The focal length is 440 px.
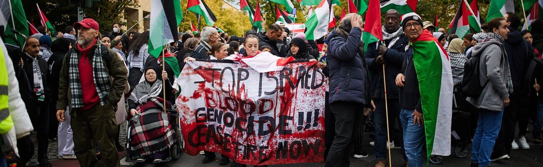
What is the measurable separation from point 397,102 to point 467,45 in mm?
3226

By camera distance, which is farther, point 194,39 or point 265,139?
point 194,39

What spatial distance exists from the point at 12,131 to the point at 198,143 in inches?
111

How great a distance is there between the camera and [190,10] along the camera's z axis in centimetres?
1035

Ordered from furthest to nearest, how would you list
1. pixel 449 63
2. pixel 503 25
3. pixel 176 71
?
pixel 176 71 > pixel 503 25 > pixel 449 63

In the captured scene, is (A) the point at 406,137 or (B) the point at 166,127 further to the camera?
(B) the point at 166,127

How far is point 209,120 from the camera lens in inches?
215

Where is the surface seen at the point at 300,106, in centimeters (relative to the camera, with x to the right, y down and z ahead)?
(35, 28, 536)

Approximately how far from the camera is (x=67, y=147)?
20.4ft

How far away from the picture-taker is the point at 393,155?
6.34 metres

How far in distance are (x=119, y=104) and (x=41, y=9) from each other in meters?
14.7

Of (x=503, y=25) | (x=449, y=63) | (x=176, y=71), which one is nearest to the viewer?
(x=449, y=63)

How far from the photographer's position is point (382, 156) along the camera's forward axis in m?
5.71

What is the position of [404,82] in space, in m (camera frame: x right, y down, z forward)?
(1.39, -0.01, 4.59)

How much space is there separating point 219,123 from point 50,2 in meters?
16.1

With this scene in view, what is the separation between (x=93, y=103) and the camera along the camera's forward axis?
482 cm

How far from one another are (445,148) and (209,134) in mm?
2744

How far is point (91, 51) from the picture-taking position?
4.83m

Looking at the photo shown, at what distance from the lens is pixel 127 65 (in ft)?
25.9

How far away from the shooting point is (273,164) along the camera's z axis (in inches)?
218

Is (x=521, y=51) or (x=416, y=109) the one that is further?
(x=521, y=51)

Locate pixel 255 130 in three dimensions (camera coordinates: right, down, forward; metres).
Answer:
(-0.19, 0.57, 5.33)

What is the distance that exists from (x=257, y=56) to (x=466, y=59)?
3.16 m
